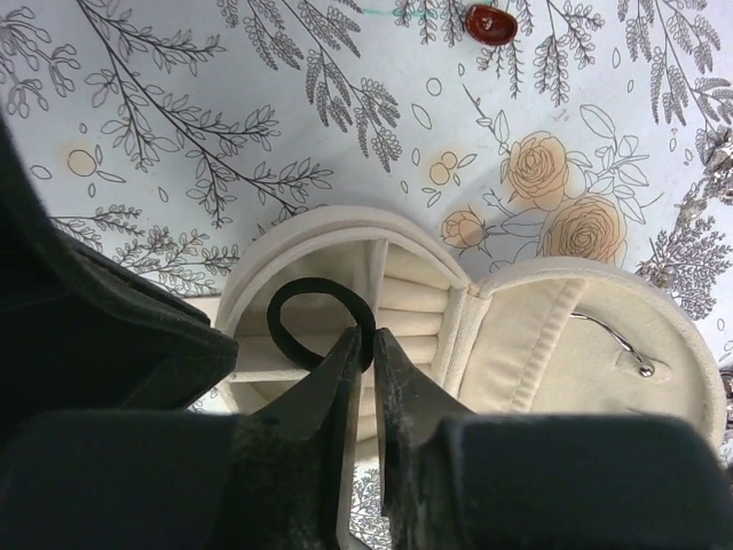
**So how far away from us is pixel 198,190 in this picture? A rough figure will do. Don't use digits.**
sixteen centimetres

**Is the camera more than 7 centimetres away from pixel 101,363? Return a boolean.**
true

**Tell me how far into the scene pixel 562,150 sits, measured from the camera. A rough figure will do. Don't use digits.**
eighteen centimetres

